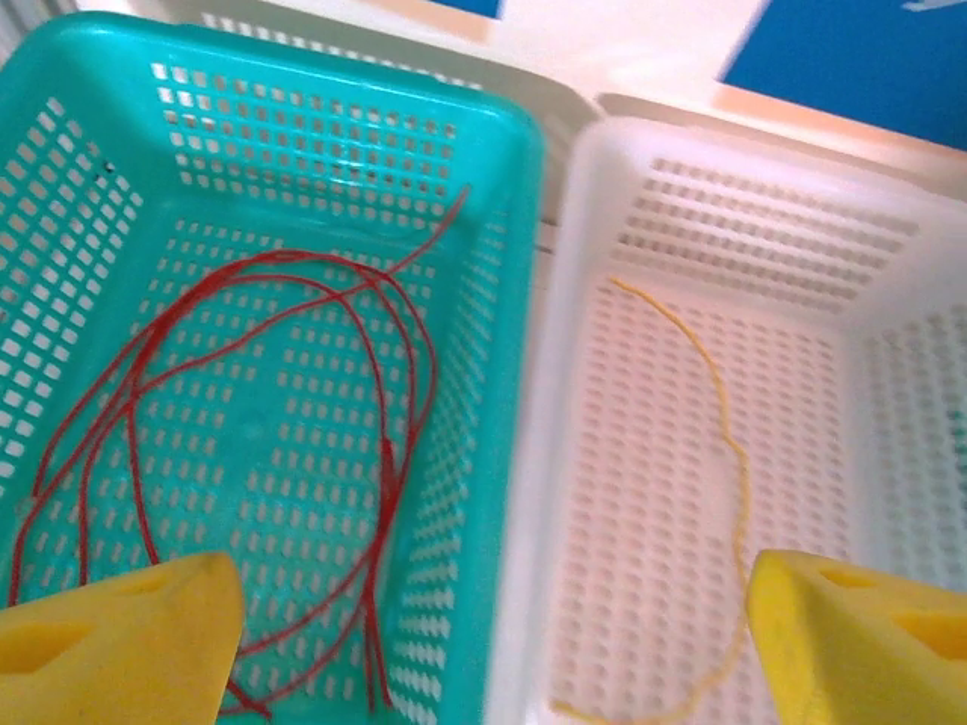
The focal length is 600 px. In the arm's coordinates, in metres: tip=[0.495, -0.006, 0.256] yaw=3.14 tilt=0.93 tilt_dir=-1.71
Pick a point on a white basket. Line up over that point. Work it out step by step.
White basket: at (813, 278)
Going straight down, the gripper lands at: (422, 631)
Error right in the picture ≈ 0.248 m
Error up in the picture ≈ 0.211 m
Picture right, in the arm's axes = (cos(yaw), sin(yaw)) = (cos(3.14), sin(3.14)) = (-1.000, 0.002)
Picture up, in the arm's axes = (-sin(yaw), cos(yaw)) = (-0.002, -1.000)
Move = error right × picture right + error up × picture up = 0.248 × (-1.000, 0.002) + 0.211 × (-0.002, -1.000) = (-0.248, -0.211) m
Goal = tip + move = (0.495, -0.006) + (-0.248, -0.211) = (0.247, -0.217) m
Length of the move = √((-0.248)² + (-0.211)²) = 0.326 m
Already lined up (within 0.02 m)? 0.326 ≥ 0.02, so no
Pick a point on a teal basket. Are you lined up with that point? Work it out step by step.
Teal basket: at (169, 151)
Going straight down, the gripper lands at: (422, 631)
Error right in the picture ≈ -0.162 m
Error up in the picture ≈ 0.265 m
Picture right, in the arm's axes = (cos(yaw), sin(yaw)) = (cos(3.14), sin(3.14)) = (-1.000, 0.002)
Picture up, in the arm's axes = (-sin(yaw), cos(yaw)) = (-0.002, -1.000)
Move = error right × picture right + error up × picture up = -0.162 × (-1.000, 0.002) + 0.265 × (-0.002, -1.000) = (0.161, -0.265) m
Goal = tip + move = (0.495, -0.006) + (0.161, -0.265) = (0.656, -0.271) m
Length of the move = √(0.161² + (-0.265)²) = 0.310 m
Lined up (within 0.02 m)? 0.310 ≥ 0.02, so no
